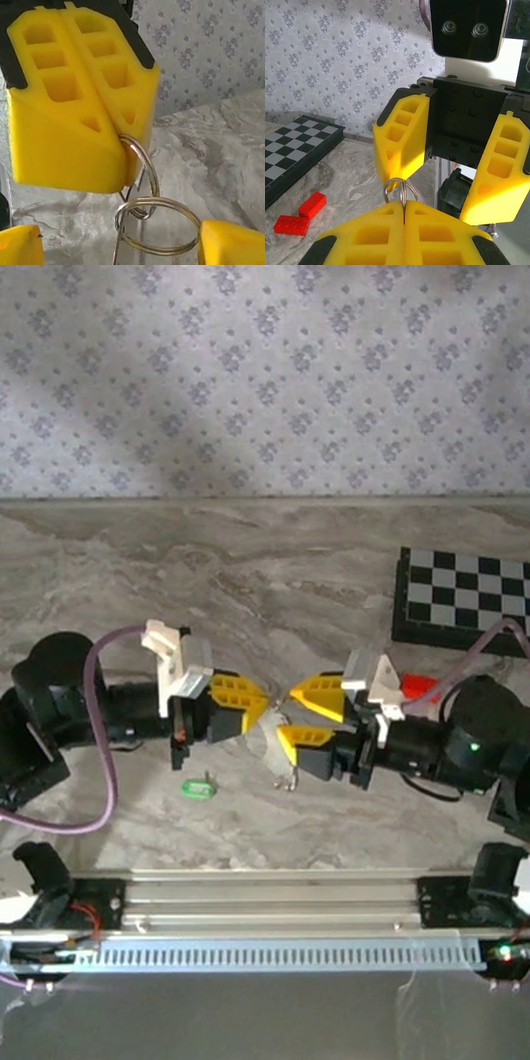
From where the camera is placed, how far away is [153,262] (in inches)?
20.59

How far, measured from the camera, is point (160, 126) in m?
0.792

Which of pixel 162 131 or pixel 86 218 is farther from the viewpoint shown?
pixel 162 131

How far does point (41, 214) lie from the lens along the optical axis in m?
0.610

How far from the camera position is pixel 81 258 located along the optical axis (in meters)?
0.536

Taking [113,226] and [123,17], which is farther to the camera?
[113,226]

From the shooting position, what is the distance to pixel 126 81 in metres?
0.124

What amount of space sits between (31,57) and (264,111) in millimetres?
758

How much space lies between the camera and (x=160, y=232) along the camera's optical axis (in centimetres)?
56.4

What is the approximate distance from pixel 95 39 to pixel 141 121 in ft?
0.114

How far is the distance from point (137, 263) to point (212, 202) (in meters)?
0.157

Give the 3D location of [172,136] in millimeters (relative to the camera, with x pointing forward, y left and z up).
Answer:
(755, -78, -7)

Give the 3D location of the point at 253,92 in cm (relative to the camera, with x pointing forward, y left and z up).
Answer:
(87.8, -27.7, 9.4)

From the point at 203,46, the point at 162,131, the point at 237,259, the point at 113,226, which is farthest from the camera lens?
the point at 203,46

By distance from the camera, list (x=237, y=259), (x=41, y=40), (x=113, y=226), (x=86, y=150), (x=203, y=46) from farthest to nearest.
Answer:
1. (x=203, y=46)
2. (x=113, y=226)
3. (x=41, y=40)
4. (x=86, y=150)
5. (x=237, y=259)

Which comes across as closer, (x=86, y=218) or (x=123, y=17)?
(x=123, y=17)

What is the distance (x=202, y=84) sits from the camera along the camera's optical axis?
2.917 ft

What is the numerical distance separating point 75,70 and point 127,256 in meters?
0.458

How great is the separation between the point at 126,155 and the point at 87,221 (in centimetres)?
50.6

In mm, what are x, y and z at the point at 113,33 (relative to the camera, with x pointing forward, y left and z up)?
(128, 7, 34)

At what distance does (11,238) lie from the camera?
0.084 m

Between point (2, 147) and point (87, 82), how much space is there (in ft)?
0.129

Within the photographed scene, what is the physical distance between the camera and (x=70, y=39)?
0.122 metres
